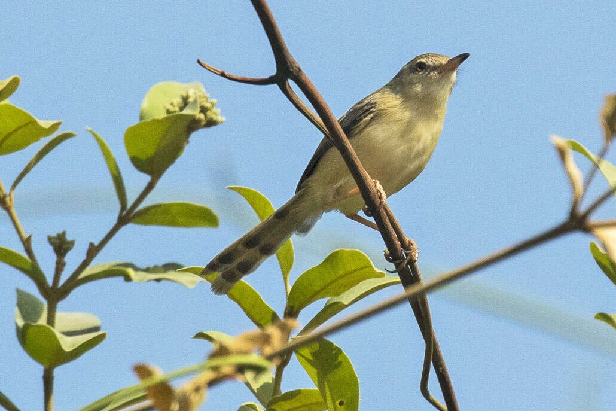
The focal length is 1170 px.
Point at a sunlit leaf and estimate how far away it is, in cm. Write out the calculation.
Pixel: (138, 273)
Endpoints: (82, 272), (199, 278)
Apparent span = √((199 - 82)² + (278 - 272)²) = 117 px
Physical span ≈ 4.1 cm
Depth = focal length × physical span / apparent span = 1170 × 4.1 / 117 = 41.0 cm
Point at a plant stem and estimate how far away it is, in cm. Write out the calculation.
Pixel: (105, 240)
Endpoints: (60, 297), (157, 178)
Apparent span = √((157 - 60)² + (297 - 178)²) = 154 px
Physical span ≈ 5.3 cm
Depth = focal length × physical span / apparent span = 1170 × 5.3 / 154 = 40.3 cm
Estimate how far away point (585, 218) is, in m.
0.287
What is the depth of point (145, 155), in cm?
43.0
